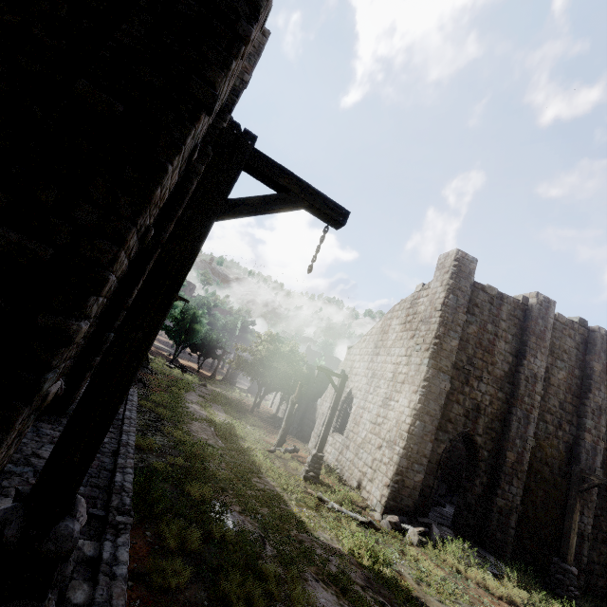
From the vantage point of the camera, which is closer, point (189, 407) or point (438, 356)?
point (438, 356)

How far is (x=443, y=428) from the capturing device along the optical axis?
13594mm

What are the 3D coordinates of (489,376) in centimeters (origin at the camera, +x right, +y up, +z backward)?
(896, -349, -1459)

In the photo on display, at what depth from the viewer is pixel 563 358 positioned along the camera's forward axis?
51.8 ft

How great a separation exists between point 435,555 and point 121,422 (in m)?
10.7

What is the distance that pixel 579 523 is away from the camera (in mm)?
14094

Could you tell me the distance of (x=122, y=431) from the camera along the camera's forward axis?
7441mm

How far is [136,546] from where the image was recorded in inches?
206

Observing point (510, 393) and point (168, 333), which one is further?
point (168, 333)

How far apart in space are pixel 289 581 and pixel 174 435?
804 cm

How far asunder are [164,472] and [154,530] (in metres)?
2.70

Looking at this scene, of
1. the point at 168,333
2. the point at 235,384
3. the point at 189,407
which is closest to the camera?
the point at 189,407

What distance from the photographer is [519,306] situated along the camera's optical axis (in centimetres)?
1562

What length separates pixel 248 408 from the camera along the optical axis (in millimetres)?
30703

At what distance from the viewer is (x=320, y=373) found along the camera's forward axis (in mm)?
27250

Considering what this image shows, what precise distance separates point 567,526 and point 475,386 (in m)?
5.88

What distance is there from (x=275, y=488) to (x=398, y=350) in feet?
31.5

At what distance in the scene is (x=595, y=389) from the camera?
1549 cm

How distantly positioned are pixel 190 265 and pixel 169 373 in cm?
3205

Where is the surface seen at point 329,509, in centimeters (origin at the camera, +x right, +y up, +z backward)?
(91, -720, -1059)

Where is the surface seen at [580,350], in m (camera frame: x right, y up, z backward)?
(14.77, -2.50, -16.16)

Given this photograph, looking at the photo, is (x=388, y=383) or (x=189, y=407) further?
(x=189, y=407)

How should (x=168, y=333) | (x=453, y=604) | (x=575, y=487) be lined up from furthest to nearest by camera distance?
(x=168, y=333) > (x=575, y=487) > (x=453, y=604)
